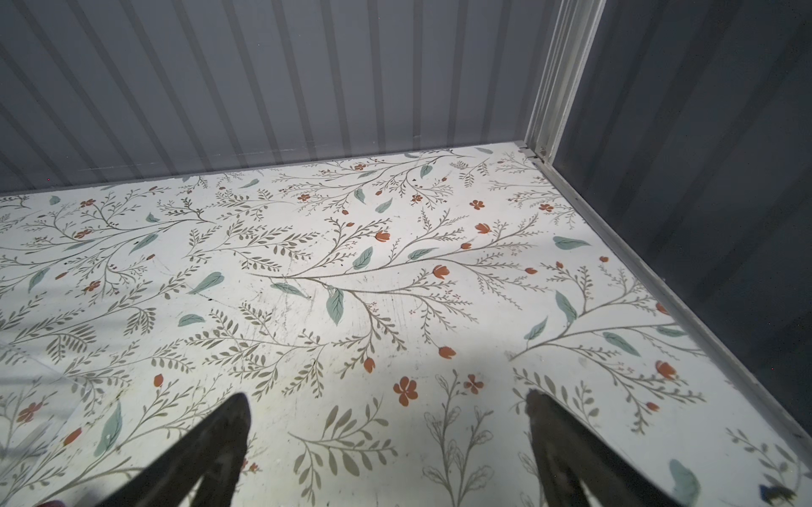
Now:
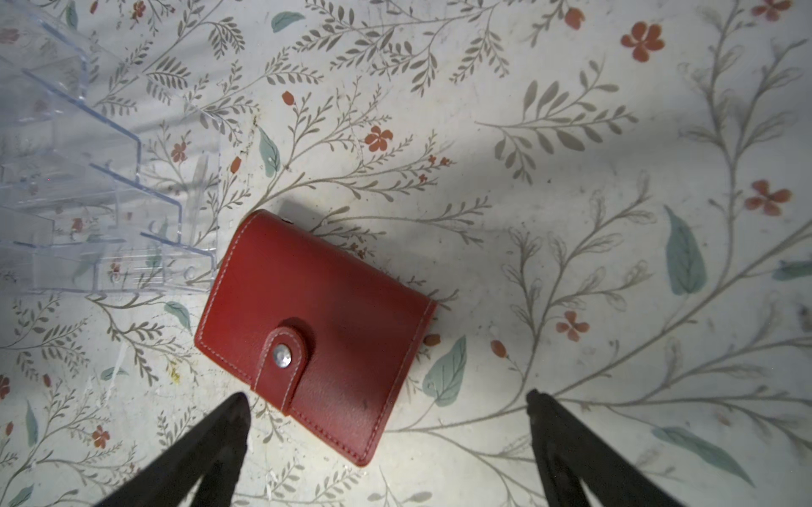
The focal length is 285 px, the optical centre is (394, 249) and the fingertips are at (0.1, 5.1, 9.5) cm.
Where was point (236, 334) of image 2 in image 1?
out of view
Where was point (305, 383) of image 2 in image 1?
out of view
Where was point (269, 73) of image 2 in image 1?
[156, 356]
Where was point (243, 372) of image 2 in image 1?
out of view
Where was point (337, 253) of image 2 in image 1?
out of view
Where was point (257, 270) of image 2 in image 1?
out of view
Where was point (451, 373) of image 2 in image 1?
out of view
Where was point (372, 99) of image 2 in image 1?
[221, 395]
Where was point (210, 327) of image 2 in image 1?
out of view
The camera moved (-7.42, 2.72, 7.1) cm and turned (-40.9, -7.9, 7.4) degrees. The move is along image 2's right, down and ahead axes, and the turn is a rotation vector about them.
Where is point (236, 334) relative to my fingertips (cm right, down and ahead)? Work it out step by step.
Same point in image 1: out of view, so can't triangulate
Estimated depth ~ 13.3 cm
Right of the camera ~ -7.4 cm
Down from the camera ~ 3.7 cm
Offset = (right, down, depth) - fingertips = (-7.4, 3.7, 13.3) - (0.1, 5.1, 9.5) = (-7.5, -1.4, 3.8) cm
Is that point where the fingertips would close? no
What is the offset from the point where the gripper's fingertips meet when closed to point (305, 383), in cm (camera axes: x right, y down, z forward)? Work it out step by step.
Same point in image 1: out of view, so can't triangulate
Estimated depth ~ 12.3 cm
Right of the camera ~ -3.8 cm
Down from the camera ~ 5.4 cm
Offset = (right, down, depth) - fingertips = (-3.8, 5.4, 12.3) - (0.1, 5.1, 9.5) = (-3.9, 0.3, 2.8) cm
Is that point where the fingertips would close? no
